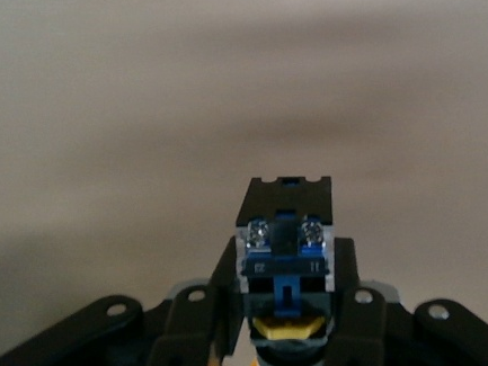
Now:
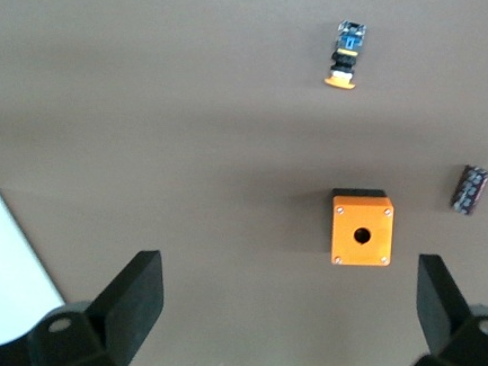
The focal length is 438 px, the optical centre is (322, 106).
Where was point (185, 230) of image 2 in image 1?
hidden
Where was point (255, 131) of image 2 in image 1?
[463, 224]
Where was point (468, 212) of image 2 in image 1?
out of view
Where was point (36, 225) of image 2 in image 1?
hidden
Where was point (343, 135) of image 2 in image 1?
out of view
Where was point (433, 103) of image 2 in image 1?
out of view
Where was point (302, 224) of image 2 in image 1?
out of view
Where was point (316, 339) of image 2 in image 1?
out of view
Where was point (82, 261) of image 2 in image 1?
out of view
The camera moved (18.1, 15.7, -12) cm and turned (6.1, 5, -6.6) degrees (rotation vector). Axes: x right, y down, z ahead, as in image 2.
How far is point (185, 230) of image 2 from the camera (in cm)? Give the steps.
Match in image 1: hidden, so can't triangulate
Depth ≈ 59.8 cm
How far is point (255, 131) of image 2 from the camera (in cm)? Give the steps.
Match in image 1: (463, 224)
Lens distortion: small
Corrected for the turn = (463, 224) rotated by (-6.1, -5, 6.6) degrees = (409, 286)
Shift in y = 286 − 131 = 155 px
Pixels from centre = 286 − 106 = 180 px
Depth = (focal length × move down − pixels from centre × move ahead) / shift = (438 × 15.7 − 180 × (-12)) / 155 = (6876.6 − (-2160)) / 155 = 9036.6 / 155 = 58.3 cm
